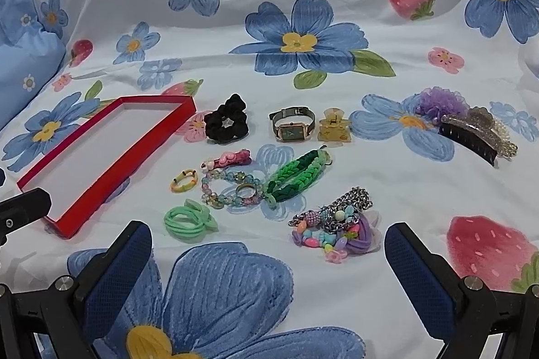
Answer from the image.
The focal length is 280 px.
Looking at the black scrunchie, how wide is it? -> 5.9 cm
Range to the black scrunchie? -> 38.7 cm
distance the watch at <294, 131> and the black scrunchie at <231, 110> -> 9.9 cm
